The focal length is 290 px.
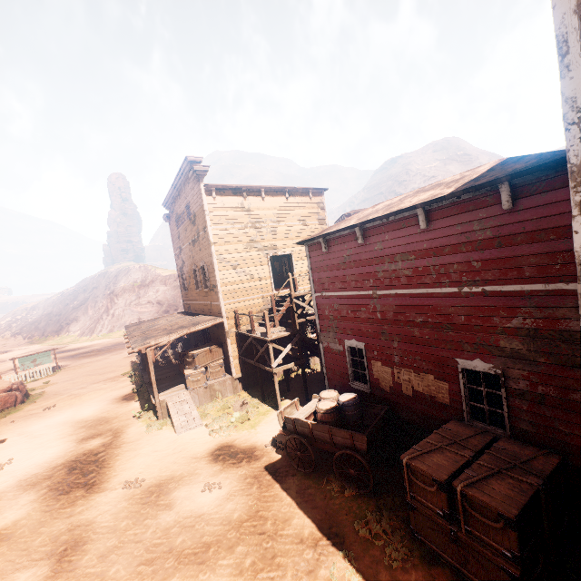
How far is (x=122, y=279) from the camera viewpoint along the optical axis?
6612 cm

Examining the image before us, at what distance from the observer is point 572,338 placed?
5.14 meters

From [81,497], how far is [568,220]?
14.4m

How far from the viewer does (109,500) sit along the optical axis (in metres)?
8.86

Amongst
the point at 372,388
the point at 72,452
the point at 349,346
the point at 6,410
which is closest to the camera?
the point at 372,388

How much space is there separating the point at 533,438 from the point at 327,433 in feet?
15.1

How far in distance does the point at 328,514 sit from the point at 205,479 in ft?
13.5

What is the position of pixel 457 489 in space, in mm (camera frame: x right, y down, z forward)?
(2966, 3529, 5145)

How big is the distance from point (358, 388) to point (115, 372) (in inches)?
888

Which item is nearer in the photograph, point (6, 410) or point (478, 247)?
point (478, 247)

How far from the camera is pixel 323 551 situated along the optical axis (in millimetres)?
6230

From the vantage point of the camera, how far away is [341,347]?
34.8 feet

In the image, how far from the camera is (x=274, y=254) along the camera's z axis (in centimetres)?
1706

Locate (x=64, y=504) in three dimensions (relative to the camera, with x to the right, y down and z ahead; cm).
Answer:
(-704, 664, 902)

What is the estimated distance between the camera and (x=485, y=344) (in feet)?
20.9

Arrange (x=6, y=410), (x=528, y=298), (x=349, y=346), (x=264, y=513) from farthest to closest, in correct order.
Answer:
(x=6, y=410)
(x=349, y=346)
(x=264, y=513)
(x=528, y=298)

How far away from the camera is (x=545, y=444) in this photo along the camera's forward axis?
573 centimetres

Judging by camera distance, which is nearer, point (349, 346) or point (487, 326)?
point (487, 326)

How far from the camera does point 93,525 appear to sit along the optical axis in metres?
7.97

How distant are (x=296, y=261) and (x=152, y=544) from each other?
551 inches

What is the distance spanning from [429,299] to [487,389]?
2359 millimetres

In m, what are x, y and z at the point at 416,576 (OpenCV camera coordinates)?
(2.36, 5.38, 5.46)

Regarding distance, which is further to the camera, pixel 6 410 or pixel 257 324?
pixel 6 410
